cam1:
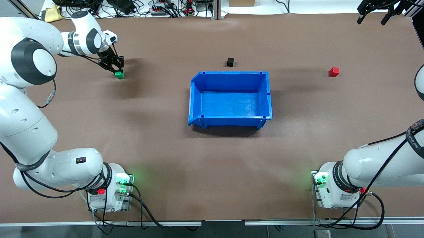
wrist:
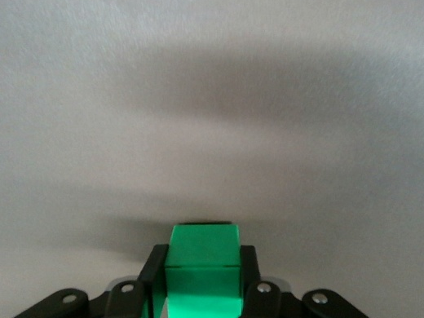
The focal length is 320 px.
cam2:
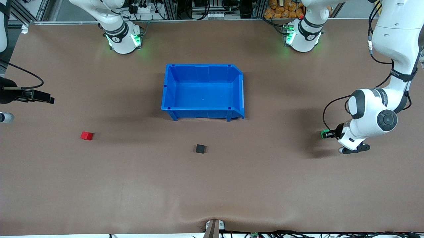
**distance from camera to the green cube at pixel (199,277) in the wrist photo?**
roughly 0.139 meters

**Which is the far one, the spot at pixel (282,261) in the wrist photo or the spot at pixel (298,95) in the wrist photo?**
the spot at pixel (282,261) in the wrist photo

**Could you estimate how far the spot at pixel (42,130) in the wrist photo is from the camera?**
roughly 0.161 meters

